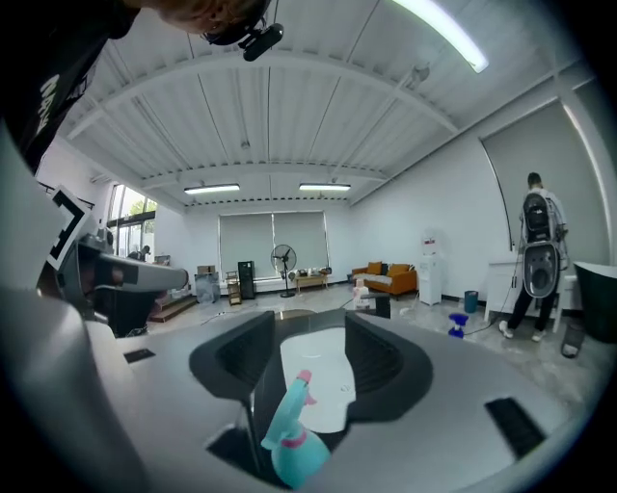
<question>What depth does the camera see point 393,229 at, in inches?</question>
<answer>123.2 in</answer>
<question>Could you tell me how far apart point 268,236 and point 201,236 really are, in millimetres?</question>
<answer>2008 mm</answer>
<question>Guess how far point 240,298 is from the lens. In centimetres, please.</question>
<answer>315.4 cm</answer>
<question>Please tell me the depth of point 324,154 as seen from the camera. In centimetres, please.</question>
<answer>235.3 cm</answer>
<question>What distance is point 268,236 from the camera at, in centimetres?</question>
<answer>424.2 cm</answer>
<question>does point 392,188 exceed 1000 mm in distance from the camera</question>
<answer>yep</answer>
